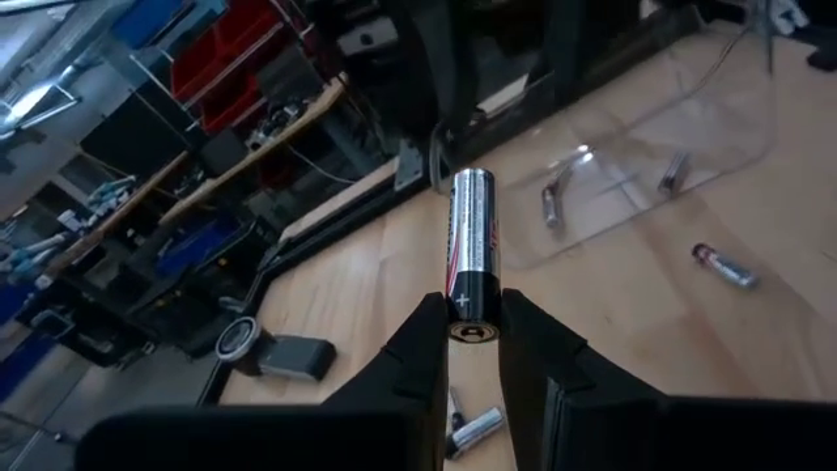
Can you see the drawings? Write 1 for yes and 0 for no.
0
I need the width of the held battery. Answer in millimetres. If it isn't there, say "null".
Around 13 mm across.
